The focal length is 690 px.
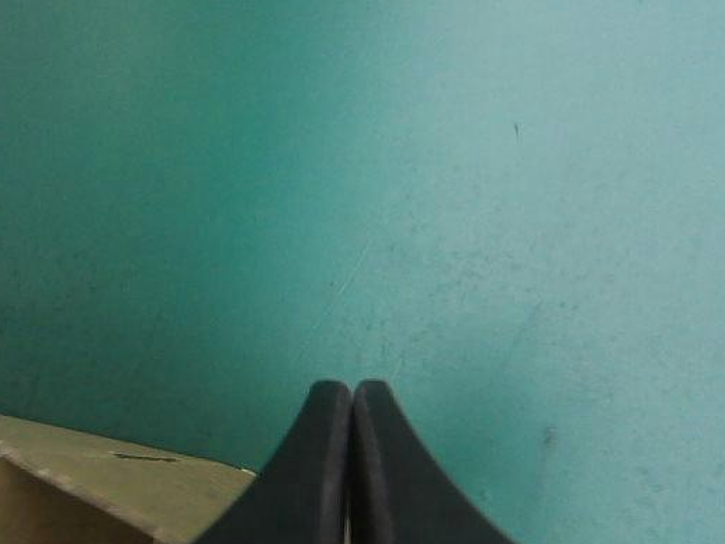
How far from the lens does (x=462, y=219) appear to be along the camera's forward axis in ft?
1.081

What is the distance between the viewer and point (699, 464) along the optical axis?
295 mm

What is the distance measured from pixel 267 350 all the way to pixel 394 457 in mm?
247

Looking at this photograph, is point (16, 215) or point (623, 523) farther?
point (16, 215)

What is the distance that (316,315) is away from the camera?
334 mm

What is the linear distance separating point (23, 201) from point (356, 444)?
0.333 metres

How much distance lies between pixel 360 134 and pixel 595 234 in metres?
0.121

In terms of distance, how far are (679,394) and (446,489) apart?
0.249 meters

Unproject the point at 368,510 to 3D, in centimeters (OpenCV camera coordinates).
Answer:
(0.1, 2.9, 8.6)

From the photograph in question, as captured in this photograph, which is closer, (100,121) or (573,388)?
(573,388)

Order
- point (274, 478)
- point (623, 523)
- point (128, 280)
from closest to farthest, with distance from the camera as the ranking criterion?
point (274, 478)
point (623, 523)
point (128, 280)

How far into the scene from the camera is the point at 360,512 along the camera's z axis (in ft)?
0.314

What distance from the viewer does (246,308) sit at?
340mm

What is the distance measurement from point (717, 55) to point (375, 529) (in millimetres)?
320

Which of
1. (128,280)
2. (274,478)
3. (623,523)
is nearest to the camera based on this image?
(274,478)

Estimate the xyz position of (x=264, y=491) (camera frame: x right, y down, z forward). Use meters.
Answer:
(-0.012, 0.026, 0.084)

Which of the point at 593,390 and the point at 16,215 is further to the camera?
the point at 16,215

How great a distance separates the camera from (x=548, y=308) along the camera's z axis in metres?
0.316

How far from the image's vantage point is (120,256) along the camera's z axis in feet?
1.168

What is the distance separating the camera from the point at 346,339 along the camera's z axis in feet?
1.080

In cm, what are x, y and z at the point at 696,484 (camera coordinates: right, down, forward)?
(13.6, 8.7, 29.4)

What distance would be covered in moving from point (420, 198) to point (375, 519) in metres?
0.263

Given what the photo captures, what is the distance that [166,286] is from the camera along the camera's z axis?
1.145ft
